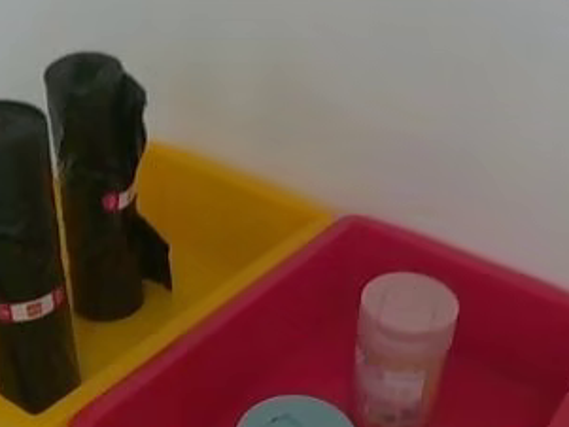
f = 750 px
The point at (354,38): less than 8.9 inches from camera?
No.
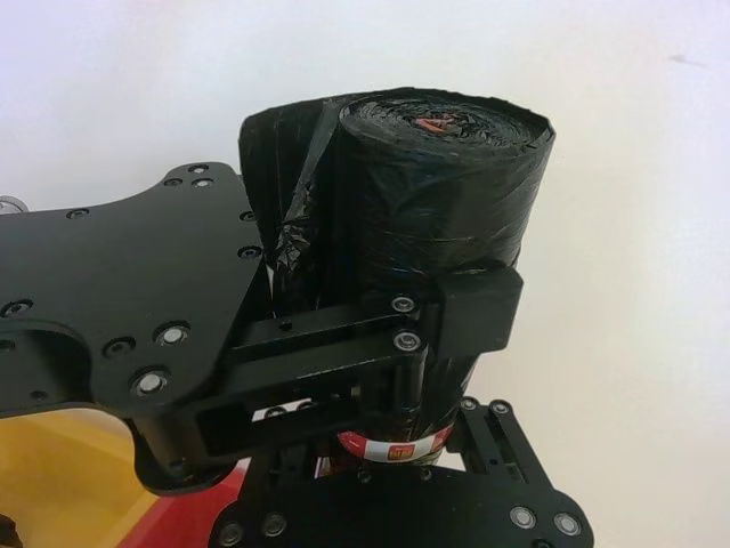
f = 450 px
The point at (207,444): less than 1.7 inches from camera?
No.
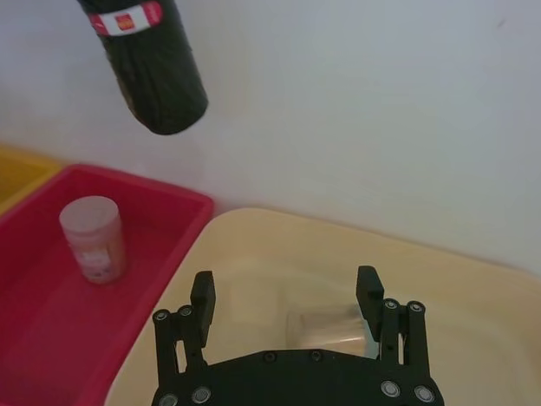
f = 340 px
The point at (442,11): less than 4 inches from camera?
No.
